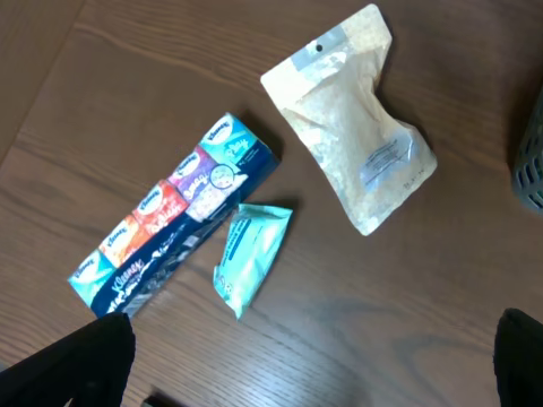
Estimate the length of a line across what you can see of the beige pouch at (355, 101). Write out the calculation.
Physical span: about 21.0 cm
Endpoints: (316, 40), (414, 190)
Apparent span = sqrt((414 - 316)^2 + (190 - 40)^2) = 179 px
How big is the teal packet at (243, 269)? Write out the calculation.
Physical span: about 11.7 cm
Endpoints: (230, 307), (265, 206)
Apparent span = sqrt((265 - 230)^2 + (307 - 206)^2) = 107 px
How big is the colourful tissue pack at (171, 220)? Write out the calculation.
Physical span: about 26.3 cm
Endpoints: (89, 306), (254, 135)
Apparent span = sqrt((254 - 89)^2 + (306 - 135)^2) = 238 px
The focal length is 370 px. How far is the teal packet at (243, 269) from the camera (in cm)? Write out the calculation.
Depth = focal length * physical span / apparent span = 370 * 11.7 / 107 = 40.5 cm
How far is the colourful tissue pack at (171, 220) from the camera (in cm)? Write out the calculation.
Depth = focal length * physical span / apparent span = 370 * 26.3 / 238 = 40.9 cm
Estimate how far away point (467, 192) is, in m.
0.411
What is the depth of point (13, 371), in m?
0.064
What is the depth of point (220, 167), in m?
0.401
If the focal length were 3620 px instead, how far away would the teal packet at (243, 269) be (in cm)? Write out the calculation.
Depth = focal length * physical span / apparent span = 3620 * 11.7 / 107 = 395.8 cm
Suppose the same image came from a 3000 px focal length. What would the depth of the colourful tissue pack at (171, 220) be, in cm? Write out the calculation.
Depth = focal length * physical span / apparent span = 3000 * 26.3 / 238 = 331.5 cm
